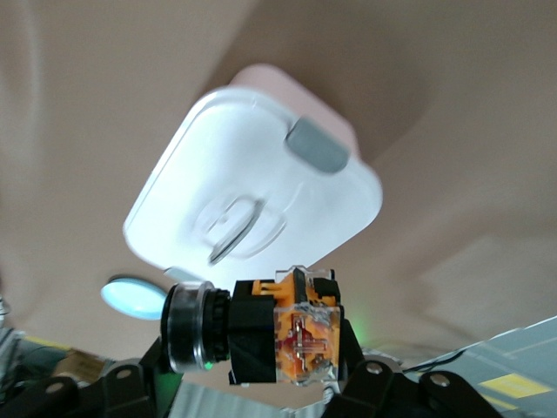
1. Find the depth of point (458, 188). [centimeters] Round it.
Approximately 53 cm.
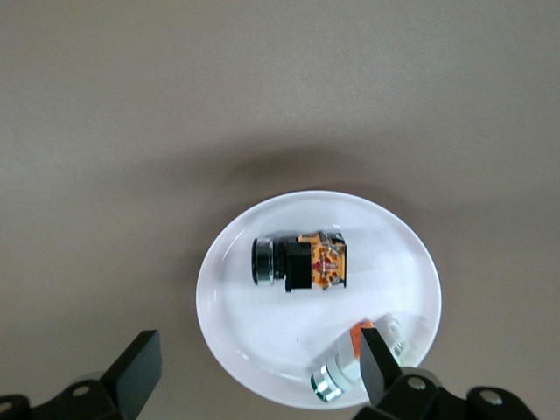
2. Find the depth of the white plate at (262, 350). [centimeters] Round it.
Approximately 29 cm.
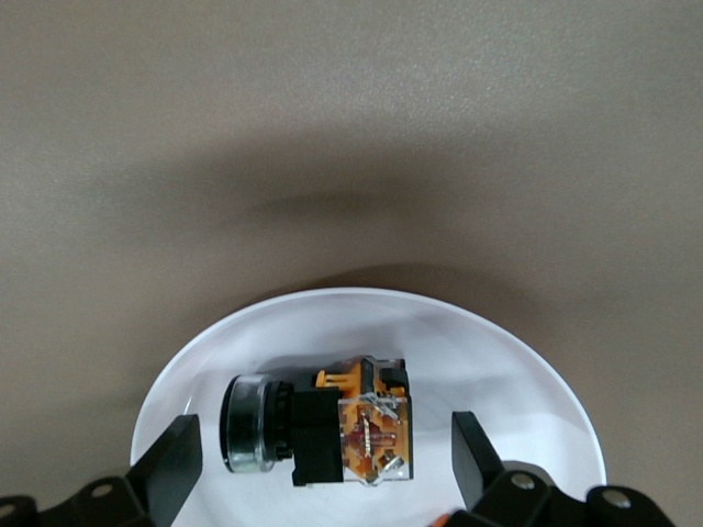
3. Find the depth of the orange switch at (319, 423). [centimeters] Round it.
Approximately 15 cm.
